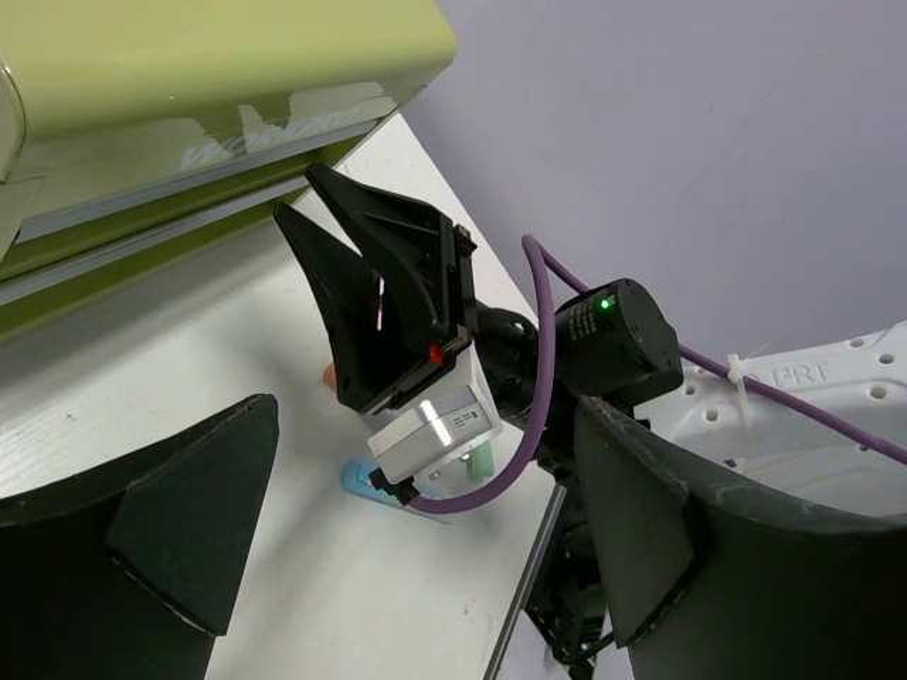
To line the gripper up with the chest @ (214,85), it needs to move 7.2 cm left.
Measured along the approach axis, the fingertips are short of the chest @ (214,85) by 10.2 cm.
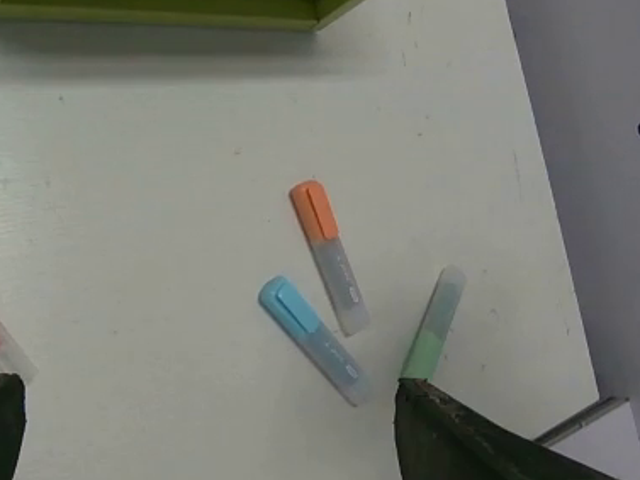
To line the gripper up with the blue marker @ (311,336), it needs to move 6.1 cm right.
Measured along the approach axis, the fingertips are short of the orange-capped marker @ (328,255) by 27.0 cm.
